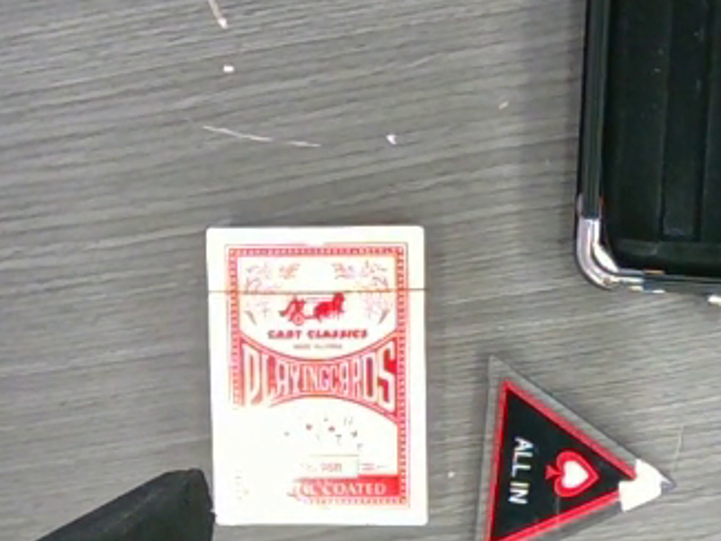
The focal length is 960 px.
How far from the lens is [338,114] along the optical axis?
312mm

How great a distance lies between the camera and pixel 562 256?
299 mm

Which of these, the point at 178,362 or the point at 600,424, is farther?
the point at 178,362

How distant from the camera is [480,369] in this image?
11.89 inches

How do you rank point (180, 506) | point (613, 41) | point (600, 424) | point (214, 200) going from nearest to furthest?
1. point (180, 506)
2. point (613, 41)
3. point (600, 424)
4. point (214, 200)

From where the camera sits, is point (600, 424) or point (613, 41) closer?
point (613, 41)

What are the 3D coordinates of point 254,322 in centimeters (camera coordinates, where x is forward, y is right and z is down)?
(29.5, -3.1, 1.6)

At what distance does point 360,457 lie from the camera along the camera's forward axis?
289 millimetres

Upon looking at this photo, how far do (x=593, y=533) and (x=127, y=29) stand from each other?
0.715ft

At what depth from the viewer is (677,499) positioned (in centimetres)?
29.1

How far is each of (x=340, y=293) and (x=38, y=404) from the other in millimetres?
110

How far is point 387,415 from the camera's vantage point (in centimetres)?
28.9

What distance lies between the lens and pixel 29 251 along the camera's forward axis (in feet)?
1.073

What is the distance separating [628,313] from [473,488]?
7.5 centimetres

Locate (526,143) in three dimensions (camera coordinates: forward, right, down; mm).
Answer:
(302, 53, -40)

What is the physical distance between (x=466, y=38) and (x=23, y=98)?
0.143 meters

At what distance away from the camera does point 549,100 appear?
30.2 centimetres

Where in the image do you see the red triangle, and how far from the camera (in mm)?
(555,466), 291 mm

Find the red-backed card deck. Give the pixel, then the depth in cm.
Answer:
[318, 373], 29.2 cm
